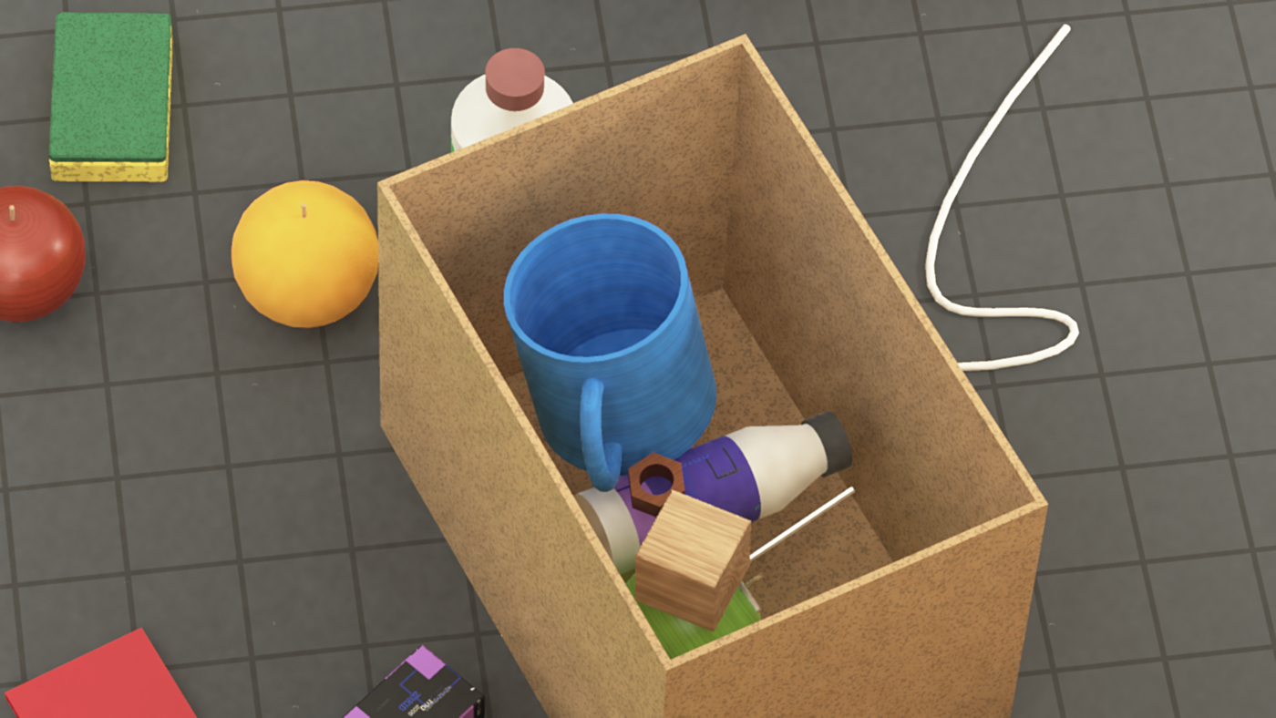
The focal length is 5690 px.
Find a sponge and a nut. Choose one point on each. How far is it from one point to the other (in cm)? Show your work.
Sponge: at (110, 97), depth ≈ 298.8 cm
Nut: at (650, 470), depth ≈ 275.6 cm
Difference in the image plane ≈ 34.2 cm
Depth difference = 298.8 - 275.6 = 23.2 cm
Total distance = √(difference in the image plane² + depth difference²) = √(34.2² + 23.2²) = 41.3 cm
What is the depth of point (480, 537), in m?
2.81
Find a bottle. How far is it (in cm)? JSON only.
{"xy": [725, 479], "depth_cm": 277.0}
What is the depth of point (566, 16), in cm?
305.6
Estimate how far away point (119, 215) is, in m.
2.98
